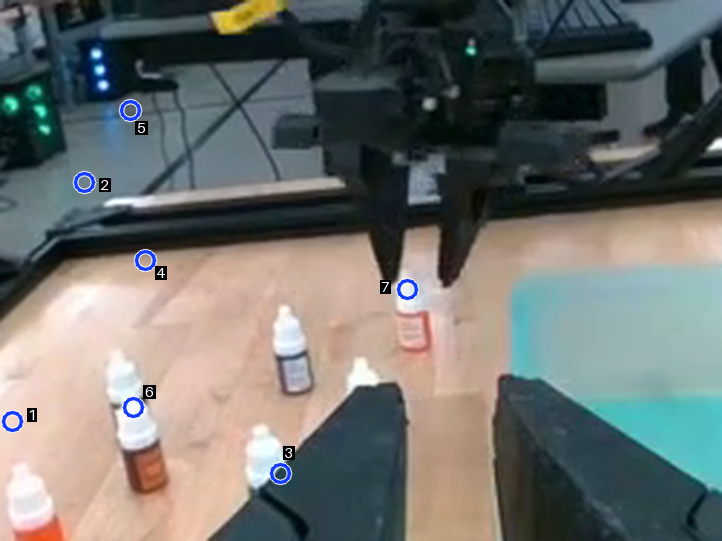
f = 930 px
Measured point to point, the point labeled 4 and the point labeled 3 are 28.0 inches apart.
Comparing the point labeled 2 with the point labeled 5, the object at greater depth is the point labeled 5.
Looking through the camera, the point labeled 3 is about 3.1 inches away.
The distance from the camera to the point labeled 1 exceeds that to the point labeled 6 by 3.7 inches.
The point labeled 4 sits 30.3 inches from the camera.
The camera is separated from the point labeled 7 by 22.7 inches.
